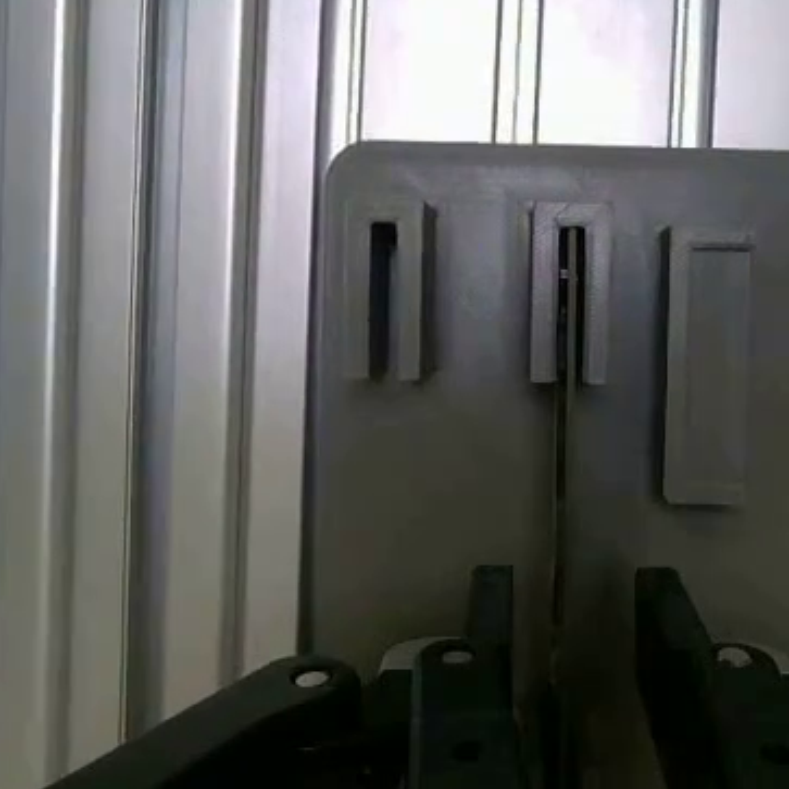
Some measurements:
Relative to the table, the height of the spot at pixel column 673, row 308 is 1.8 centimeters.
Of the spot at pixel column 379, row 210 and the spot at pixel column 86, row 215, the spot at pixel column 379, row 210 is higher.
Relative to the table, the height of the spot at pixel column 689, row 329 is 1.7 centimeters.
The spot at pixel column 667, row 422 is 1.7 centimeters above the table.
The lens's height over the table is 19.4 centimeters.
